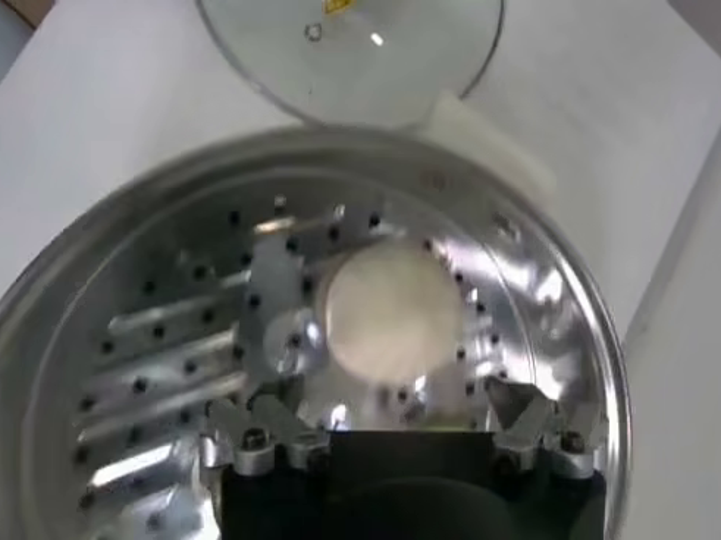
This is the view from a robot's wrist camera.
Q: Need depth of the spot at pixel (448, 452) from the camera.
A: Around 15.3 cm.
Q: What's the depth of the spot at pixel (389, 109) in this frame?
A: Around 42.9 cm.
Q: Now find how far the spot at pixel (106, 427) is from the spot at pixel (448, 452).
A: Around 17.4 cm.
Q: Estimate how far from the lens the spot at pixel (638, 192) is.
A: Around 51.5 cm.
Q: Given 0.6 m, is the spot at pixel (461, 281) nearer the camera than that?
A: Yes.
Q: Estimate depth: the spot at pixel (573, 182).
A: Around 49.1 cm.
